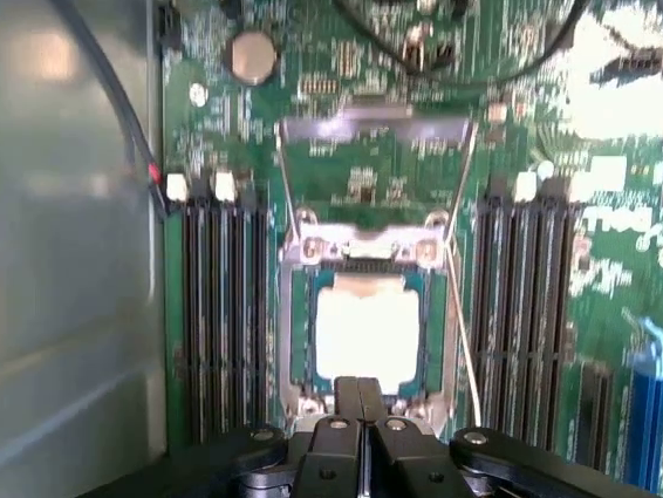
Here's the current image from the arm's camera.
1. So how far is the motherboard @ column 637, row 59 from the case wall @ column 52, row 59 (inches)? Reply in plain English.
The real-world distance between the motherboard @ column 637, row 59 and the case wall @ column 52, row 59 is approximately 8.0 in.
2. hey which is further back, the case wall @ column 52, row 59 or the motherboard @ column 637, row 59
Reply in plain English.
Given the case wall @ column 52, row 59 and the motherboard @ column 637, row 59, the farther one from the lens is the motherboard.
3. From the camera, how far is the surface at column 35, row 491 (inches)? Reply in plain English.
Along the camera's viewing axis, the surface at column 35, row 491 is 5.2 in out.
